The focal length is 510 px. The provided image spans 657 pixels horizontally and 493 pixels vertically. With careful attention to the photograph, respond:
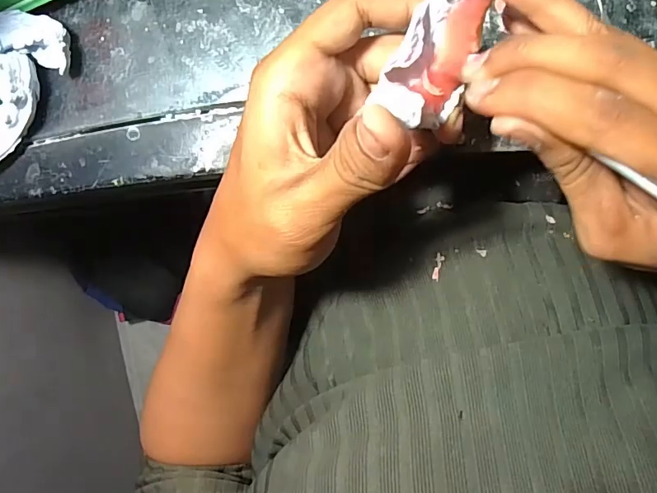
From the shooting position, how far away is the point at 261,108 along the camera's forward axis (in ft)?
0.609

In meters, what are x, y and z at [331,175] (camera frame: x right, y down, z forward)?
(0.001, -0.023, 0.168)

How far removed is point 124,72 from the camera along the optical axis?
0.869 ft

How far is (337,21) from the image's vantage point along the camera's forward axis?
0.185 meters

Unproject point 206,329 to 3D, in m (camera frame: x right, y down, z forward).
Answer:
(-0.065, 0.044, 0.262)

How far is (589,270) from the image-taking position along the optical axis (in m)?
0.253

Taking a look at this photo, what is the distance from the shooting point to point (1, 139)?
257 mm

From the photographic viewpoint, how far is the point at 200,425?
31.2cm

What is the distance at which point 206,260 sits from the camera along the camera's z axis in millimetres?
231

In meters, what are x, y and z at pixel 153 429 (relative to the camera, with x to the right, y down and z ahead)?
(-0.124, 0.129, 0.327)

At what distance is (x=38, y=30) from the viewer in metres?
0.246

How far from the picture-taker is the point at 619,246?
168 millimetres
